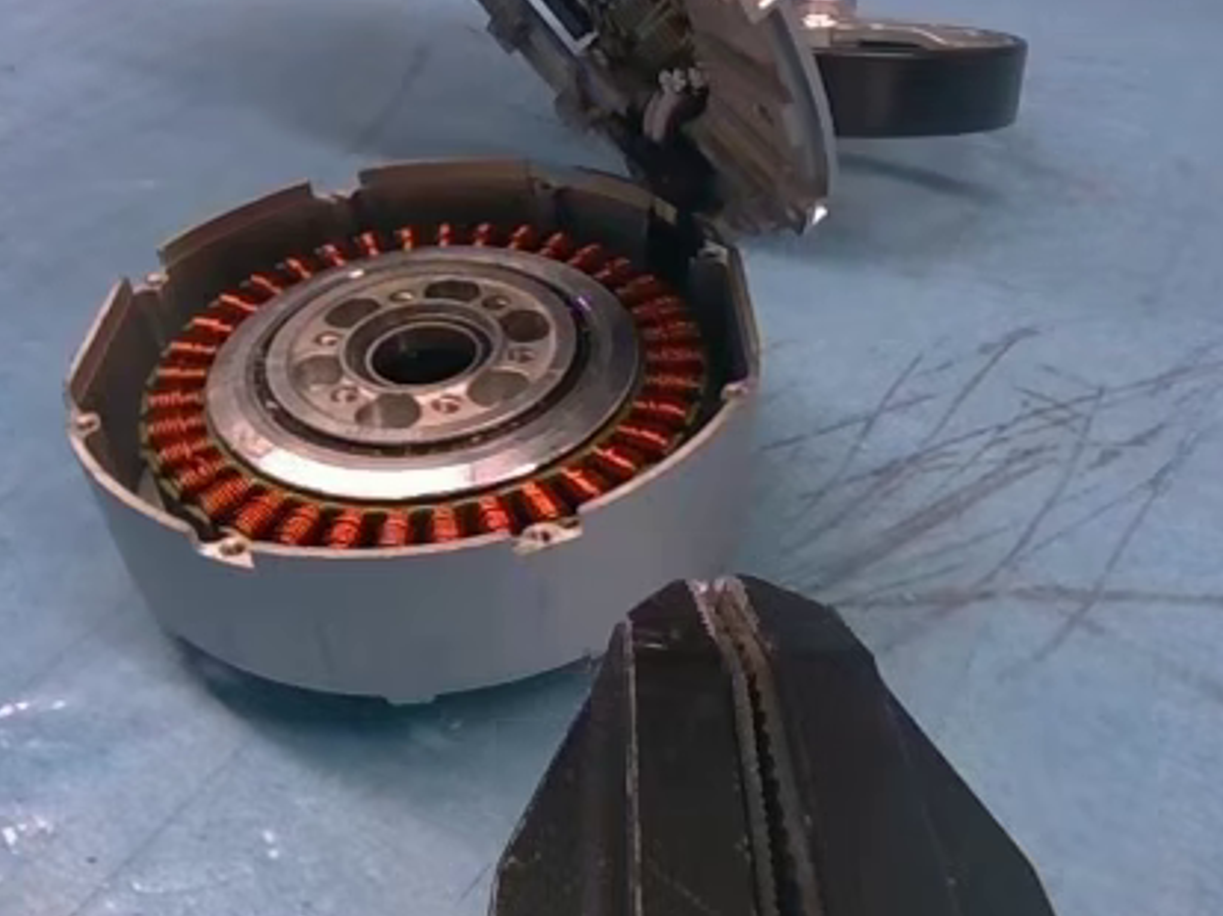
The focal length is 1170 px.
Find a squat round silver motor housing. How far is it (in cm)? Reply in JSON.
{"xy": [429, 619], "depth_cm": 13.3}
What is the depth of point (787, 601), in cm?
9.3
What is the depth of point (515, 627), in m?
0.137
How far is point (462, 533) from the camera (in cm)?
14.4
